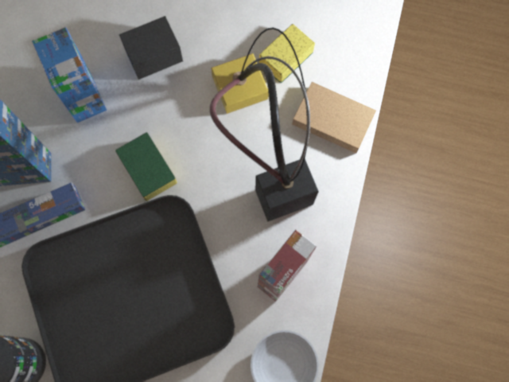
Input: What's the z-distance of pixel 453,7 from the camera?
Output: 198.4cm
Input: Any idea how far the box at 285,265 is from the tray at 128,295?
Output: 31.7cm
Input: Depth reading at the box at 285,265?
Output: 97.2cm
Input: The sponge at 146,166 is how far from the camera?
Output: 115.2cm
Input: please estimate depth for the tray at 128,295
Output: 112.8cm
